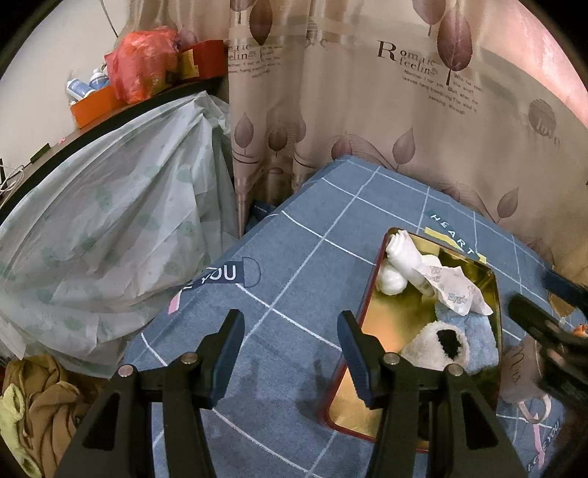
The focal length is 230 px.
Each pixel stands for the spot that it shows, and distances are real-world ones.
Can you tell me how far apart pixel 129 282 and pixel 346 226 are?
603mm

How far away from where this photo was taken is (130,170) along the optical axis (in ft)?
1.404

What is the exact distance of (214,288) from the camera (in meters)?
0.248

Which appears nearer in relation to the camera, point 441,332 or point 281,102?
point 441,332

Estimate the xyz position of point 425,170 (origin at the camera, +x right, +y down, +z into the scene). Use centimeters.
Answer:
(29.9, -18.4, 40.9)

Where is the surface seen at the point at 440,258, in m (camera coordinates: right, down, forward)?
(0.202, 0.007, 0.254)

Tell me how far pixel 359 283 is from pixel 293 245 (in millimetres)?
99

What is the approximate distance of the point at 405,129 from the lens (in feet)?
1.241

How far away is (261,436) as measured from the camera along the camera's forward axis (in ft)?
0.500

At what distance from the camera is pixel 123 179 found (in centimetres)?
42.1

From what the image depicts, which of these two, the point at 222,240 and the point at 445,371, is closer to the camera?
the point at 445,371

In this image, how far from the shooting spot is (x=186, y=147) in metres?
0.515

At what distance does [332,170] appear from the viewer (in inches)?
16.87

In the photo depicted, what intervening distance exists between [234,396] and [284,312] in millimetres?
106

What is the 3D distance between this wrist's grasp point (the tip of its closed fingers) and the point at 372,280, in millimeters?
116

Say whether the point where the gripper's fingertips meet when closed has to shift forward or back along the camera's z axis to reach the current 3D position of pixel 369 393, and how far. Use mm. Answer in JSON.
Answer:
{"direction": "back", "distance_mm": 67}

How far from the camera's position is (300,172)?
0.554 meters

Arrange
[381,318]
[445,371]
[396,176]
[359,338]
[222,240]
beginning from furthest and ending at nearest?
1. [222,240]
2. [396,176]
3. [381,318]
4. [359,338]
5. [445,371]

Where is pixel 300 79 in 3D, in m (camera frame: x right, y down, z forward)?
(0.022, -0.362, 0.369)

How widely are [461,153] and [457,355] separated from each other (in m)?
0.405

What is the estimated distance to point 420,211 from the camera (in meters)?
0.367

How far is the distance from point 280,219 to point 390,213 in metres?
0.191

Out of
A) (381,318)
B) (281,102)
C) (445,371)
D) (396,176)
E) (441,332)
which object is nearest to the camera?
(445,371)

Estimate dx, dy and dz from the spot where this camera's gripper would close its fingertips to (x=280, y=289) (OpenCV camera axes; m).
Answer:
(-0.011, 0.007, 0.129)

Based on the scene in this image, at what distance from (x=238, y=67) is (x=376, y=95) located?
294 mm

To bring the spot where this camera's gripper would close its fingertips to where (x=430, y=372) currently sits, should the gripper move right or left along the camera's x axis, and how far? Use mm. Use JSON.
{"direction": "right", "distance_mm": 55}
